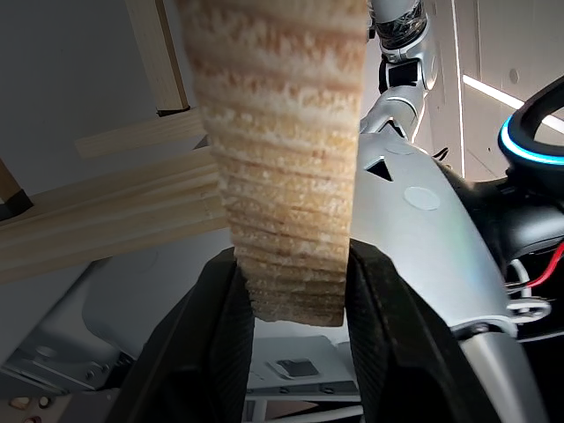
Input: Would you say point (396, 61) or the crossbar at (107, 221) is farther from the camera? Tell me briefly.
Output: Probably point (396, 61).
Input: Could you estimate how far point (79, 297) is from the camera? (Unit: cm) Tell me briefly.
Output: Its depth is about 24.3 centimeters.
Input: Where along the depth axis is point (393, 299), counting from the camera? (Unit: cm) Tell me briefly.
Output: About 6.2 centimeters.
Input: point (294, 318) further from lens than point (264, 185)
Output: yes
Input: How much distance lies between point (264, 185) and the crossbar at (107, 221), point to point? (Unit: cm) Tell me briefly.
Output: I'd say 8.0 centimeters.
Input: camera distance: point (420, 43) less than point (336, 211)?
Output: no
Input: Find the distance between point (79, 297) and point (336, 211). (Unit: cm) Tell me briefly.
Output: 27.9 centimeters or so.
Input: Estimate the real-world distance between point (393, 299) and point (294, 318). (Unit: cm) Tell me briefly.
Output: Around 3.4 centimeters.
